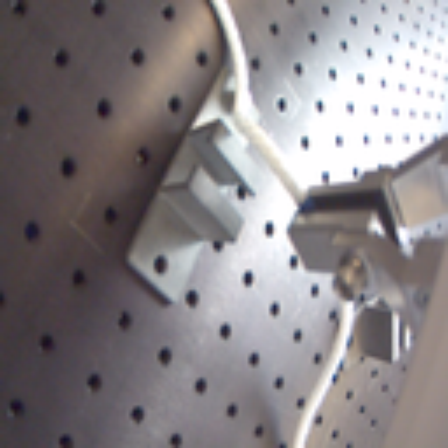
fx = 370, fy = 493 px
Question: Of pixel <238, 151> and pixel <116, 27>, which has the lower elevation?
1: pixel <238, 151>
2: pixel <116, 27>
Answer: 2: pixel <116, 27>

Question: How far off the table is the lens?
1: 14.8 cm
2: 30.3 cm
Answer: 1: 14.8 cm

